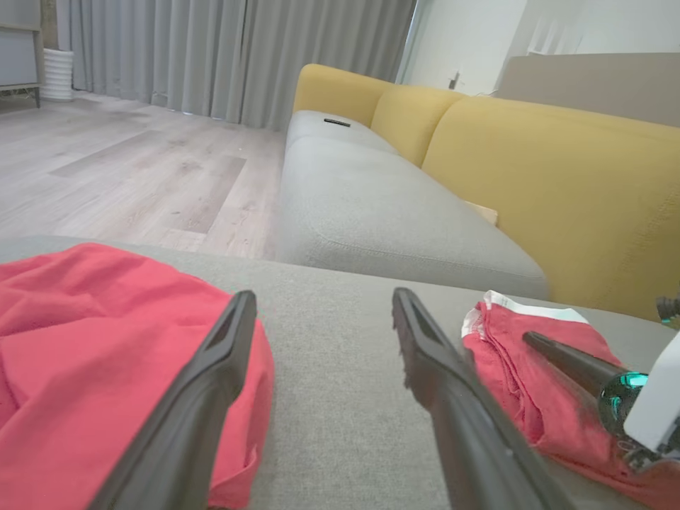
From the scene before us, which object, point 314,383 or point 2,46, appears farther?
point 2,46

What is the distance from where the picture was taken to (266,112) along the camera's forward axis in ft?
11.386

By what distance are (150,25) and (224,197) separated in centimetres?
255.7

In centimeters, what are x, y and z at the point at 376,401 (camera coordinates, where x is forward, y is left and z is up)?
(25.7, -2.7, -11.1)

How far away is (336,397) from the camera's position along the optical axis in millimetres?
251

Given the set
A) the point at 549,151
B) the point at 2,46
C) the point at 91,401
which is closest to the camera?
the point at 91,401

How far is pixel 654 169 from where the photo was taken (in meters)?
0.649

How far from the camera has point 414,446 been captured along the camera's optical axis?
0.758ft

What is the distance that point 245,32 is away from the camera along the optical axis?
3137mm

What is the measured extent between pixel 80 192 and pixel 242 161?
3.461 ft

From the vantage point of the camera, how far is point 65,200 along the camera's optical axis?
1.196 metres

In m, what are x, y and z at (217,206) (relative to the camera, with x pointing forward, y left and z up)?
(1.479, 0.527, 0.209)

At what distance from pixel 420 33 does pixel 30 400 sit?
353.5 cm

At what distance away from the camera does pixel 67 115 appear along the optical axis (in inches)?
88.36

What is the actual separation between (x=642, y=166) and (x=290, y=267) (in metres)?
0.700

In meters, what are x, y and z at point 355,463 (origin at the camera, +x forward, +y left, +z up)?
(0.210, -0.010, -0.131)

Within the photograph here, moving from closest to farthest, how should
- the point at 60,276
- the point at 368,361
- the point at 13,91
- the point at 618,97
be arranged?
the point at 60,276 < the point at 368,361 < the point at 618,97 < the point at 13,91

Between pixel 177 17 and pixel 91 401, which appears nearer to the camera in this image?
pixel 91 401

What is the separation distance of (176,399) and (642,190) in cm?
85.0

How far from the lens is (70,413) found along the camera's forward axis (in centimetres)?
13.5

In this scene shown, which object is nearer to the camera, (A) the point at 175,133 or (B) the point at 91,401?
(B) the point at 91,401

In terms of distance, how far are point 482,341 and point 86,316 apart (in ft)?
1.010

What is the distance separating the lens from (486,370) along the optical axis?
0.899 feet
